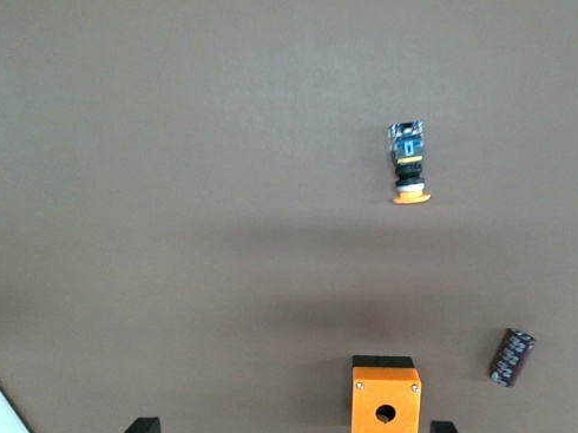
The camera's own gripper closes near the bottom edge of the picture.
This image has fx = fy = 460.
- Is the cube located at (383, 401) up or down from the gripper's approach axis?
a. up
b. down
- b
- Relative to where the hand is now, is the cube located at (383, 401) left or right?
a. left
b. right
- b
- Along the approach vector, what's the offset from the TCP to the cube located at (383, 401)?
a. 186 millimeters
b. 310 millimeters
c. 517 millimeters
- b
